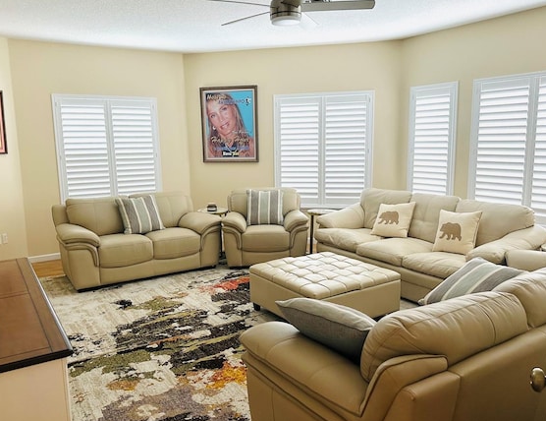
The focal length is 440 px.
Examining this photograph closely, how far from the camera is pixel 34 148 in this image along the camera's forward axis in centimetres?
561

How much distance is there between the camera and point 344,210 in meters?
5.33

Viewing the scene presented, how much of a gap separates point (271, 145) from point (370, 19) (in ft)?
7.53

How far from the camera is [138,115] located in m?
6.21

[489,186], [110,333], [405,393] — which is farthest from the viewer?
[489,186]

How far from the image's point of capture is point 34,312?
1968 mm

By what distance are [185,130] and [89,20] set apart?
2.33 meters

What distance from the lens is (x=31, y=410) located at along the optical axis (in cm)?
160

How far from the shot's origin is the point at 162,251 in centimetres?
493

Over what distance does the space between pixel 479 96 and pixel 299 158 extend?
8.11 feet

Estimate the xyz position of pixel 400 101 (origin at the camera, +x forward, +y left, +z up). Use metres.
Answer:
(6.07, -1.75, 1.50)

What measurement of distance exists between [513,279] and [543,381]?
38.7 inches

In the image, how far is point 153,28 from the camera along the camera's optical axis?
4.88m

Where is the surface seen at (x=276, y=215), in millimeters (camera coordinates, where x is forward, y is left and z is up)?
(5474, -43, -66)

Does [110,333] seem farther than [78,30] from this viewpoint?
No

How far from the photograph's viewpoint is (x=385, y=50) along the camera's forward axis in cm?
595

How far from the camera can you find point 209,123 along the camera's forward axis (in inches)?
256

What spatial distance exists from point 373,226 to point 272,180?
201cm

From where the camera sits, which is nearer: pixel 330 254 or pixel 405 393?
pixel 405 393

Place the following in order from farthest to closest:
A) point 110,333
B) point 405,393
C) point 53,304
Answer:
point 53,304
point 110,333
point 405,393

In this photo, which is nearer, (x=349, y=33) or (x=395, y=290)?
(x=395, y=290)

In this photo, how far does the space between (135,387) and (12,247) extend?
3.63 meters

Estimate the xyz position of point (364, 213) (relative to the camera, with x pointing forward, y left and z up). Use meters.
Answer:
(5.34, -1.11, -0.04)
